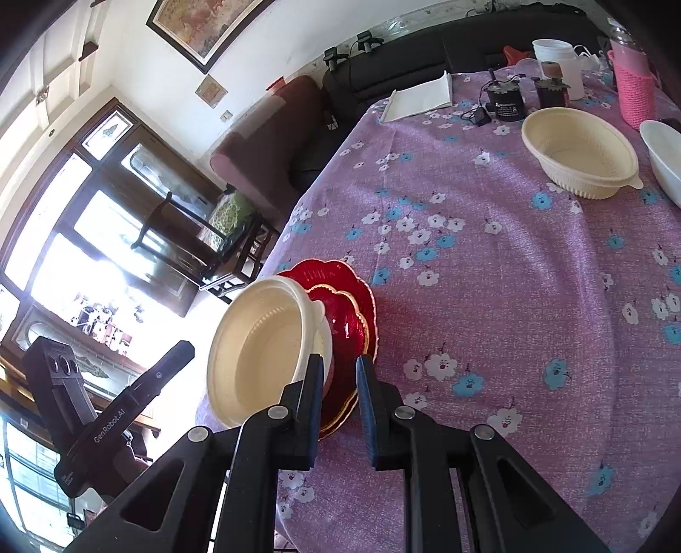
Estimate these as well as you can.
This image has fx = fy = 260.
Q1. Roughly how far is pixel <231, 259> from pixel <482, 335> in the actual scene? I need it in centimetres. Return JSON.
A1. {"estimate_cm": 135.0}

Q2. What distance separates pixel <482, 335> from the camera? I need it in centimetres. Return JSON.
A2. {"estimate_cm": 18.3}

Q3. What's the z-distance of pixel <433, 129> from the camera? I need it in centimetres. Return JSON.
A3. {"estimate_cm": 36.3}

